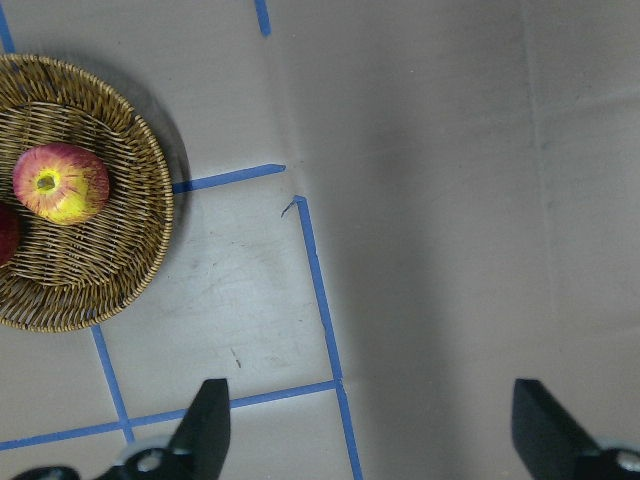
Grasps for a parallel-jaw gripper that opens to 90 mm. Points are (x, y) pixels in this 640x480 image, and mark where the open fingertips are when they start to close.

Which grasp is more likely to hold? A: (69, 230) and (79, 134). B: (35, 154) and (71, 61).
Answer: A

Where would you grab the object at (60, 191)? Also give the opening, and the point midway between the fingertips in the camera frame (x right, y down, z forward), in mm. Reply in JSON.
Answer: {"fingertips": [[54, 132], [84, 230]], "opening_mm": 90, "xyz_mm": [-233, -51, 420]}

